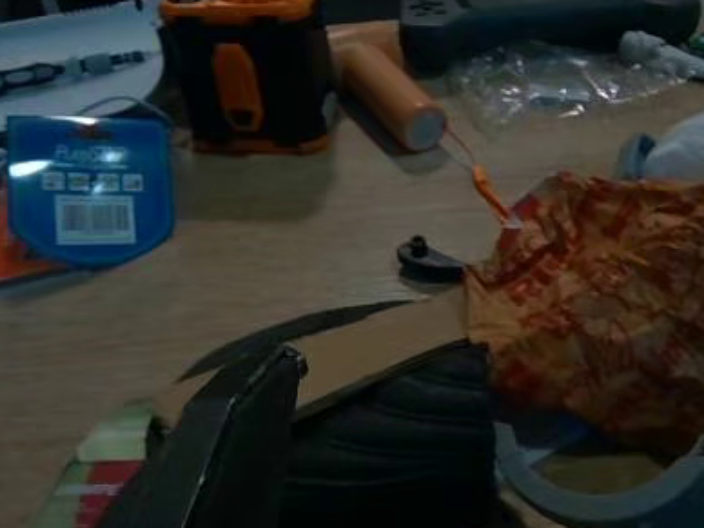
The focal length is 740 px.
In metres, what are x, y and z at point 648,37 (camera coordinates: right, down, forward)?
(0.197, -0.151, 0.466)

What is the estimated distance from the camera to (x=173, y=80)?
1.417 ft

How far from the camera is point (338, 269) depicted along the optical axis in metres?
0.344

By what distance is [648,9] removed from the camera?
470 mm

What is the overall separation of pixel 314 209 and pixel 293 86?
0.238 feet

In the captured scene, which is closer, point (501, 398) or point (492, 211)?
point (501, 398)

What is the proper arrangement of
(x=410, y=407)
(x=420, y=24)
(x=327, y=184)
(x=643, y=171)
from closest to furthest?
(x=410, y=407) → (x=643, y=171) → (x=327, y=184) → (x=420, y=24)

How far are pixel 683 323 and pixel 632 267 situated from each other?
0.024 meters

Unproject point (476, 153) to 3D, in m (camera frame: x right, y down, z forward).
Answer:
(0.071, -0.063, 0.411)

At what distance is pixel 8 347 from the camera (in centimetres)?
33.0

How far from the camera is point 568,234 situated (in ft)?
0.913

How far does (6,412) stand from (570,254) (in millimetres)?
223

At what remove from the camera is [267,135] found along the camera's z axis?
42.4 cm

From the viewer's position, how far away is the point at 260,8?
382mm

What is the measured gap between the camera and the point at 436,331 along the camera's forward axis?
0.886ft

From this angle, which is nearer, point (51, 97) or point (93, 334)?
point (93, 334)

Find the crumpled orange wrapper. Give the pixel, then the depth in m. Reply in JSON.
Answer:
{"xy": [699, 285], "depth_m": 0.222}

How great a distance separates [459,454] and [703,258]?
0.098m
